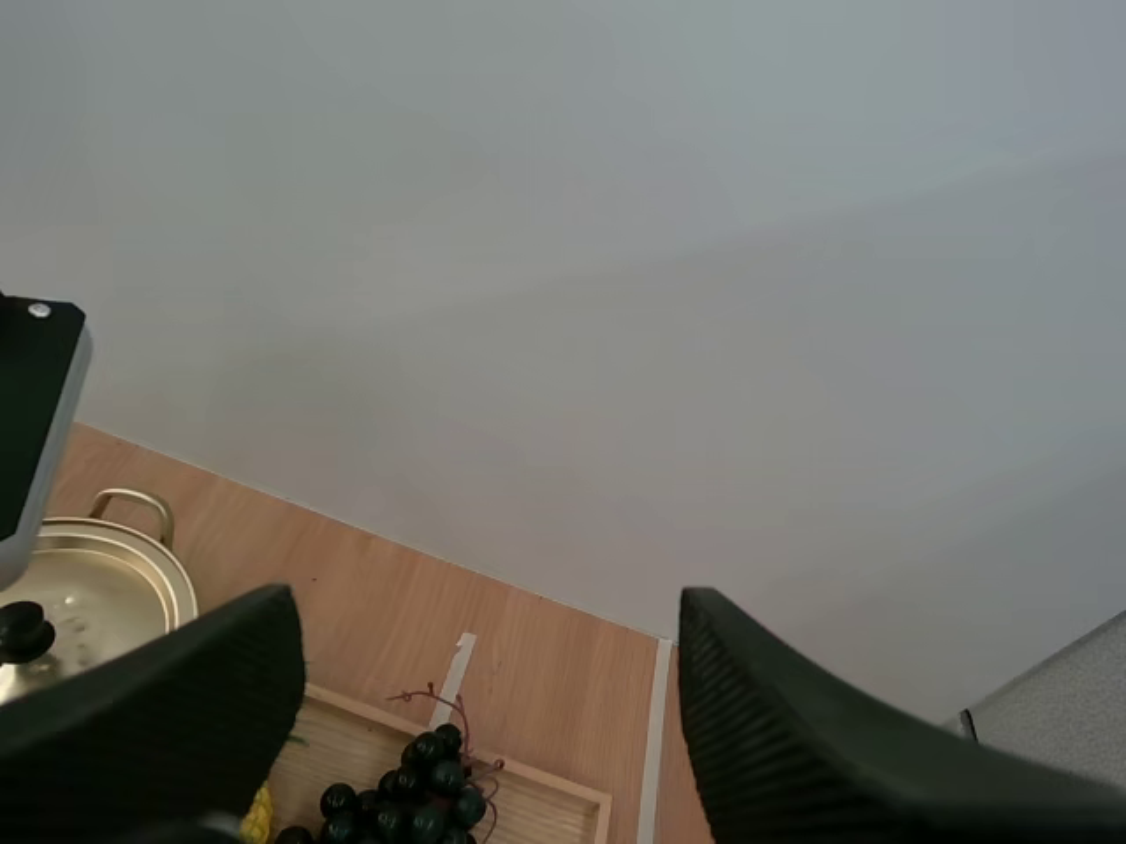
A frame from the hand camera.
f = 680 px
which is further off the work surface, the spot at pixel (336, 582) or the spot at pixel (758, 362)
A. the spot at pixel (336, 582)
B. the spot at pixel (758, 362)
B
